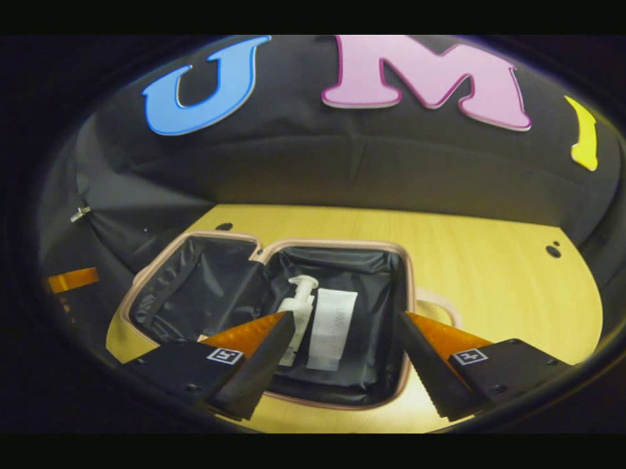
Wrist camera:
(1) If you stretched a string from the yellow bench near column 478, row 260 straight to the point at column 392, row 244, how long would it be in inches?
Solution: 8.0
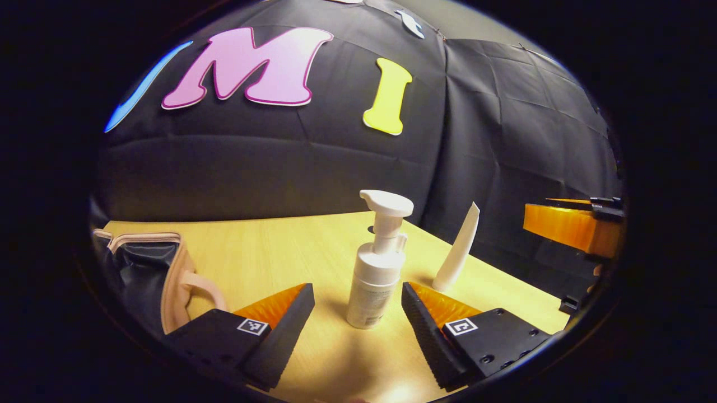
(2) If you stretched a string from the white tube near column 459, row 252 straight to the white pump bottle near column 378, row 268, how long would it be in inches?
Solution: 6.8
